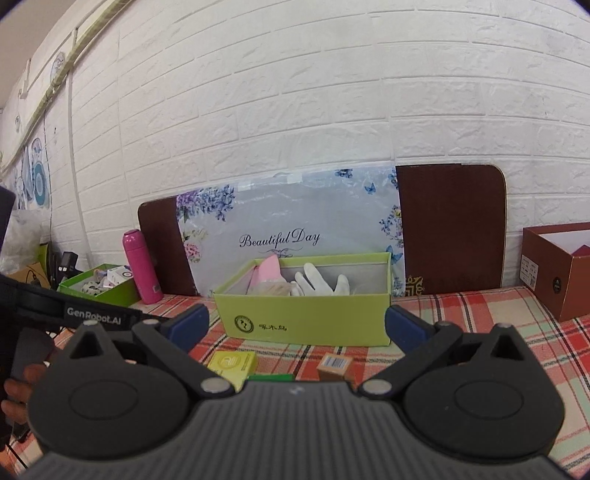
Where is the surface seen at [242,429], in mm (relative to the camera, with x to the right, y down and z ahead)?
(-10, 36, 42)

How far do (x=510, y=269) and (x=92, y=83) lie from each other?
1268mm

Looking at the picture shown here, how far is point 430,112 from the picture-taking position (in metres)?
0.411

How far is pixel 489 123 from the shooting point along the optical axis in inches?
14.90

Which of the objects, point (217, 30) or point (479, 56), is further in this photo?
point (217, 30)

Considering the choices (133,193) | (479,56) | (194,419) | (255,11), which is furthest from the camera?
(133,193)

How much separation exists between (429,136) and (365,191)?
0.161m

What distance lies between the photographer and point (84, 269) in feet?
2.804

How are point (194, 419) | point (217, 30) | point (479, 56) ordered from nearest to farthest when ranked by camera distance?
point (194, 419) → point (479, 56) → point (217, 30)

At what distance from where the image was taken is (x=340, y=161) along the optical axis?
488 mm

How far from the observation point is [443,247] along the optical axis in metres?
0.446

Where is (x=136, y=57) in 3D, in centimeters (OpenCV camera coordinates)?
(-44.8, -51.3, 54.9)

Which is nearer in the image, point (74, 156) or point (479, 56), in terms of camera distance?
point (479, 56)

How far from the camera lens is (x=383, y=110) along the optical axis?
17.21 inches

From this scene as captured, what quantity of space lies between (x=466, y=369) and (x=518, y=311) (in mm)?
431

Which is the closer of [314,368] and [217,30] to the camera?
[314,368]

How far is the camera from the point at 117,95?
600 mm

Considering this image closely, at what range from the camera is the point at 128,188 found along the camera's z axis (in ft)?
2.183

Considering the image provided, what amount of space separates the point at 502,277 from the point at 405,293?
0.686 feet

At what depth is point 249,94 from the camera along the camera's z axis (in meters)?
0.499

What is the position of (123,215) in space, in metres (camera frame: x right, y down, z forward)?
(-0.511, -0.072, 0.702)

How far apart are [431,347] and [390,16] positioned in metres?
0.566

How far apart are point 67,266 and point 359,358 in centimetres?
93.3
